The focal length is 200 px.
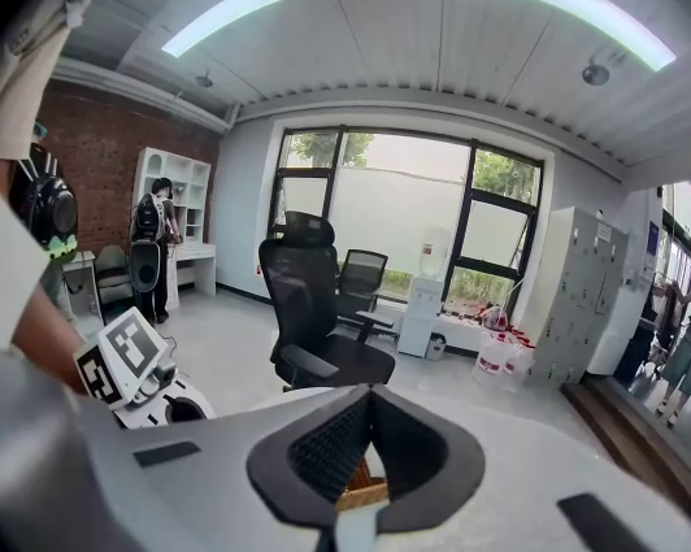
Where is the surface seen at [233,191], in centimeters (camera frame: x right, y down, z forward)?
(-174.5, -130.2, 277.2)

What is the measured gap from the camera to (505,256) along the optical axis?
6.581 ft

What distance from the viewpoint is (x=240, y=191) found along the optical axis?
272.4 cm

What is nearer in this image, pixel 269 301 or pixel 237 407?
pixel 237 407

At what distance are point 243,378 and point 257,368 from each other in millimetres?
163

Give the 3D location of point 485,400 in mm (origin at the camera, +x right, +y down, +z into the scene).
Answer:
(1199, 1092, 1267)

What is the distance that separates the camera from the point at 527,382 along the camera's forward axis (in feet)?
4.476

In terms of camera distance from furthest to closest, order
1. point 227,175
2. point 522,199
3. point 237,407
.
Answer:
point 227,175 > point 522,199 > point 237,407

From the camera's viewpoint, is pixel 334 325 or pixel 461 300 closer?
pixel 334 325

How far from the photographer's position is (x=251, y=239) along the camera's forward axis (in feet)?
9.052

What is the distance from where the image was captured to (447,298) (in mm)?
2275

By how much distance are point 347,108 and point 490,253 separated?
254.0 centimetres

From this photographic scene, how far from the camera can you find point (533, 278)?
1645mm

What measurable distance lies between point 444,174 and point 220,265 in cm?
356.4

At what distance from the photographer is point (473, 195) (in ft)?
6.516

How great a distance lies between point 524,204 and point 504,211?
0.273 meters

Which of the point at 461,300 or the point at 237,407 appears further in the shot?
the point at 461,300

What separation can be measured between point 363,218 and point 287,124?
1.828 meters

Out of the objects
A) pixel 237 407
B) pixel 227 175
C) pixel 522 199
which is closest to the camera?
pixel 237 407

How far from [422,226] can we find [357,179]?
1.053m

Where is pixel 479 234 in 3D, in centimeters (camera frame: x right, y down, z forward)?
(163.3, -53.7, 206.8)

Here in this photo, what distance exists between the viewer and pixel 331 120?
7.427 ft

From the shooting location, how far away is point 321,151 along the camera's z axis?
101.85 inches
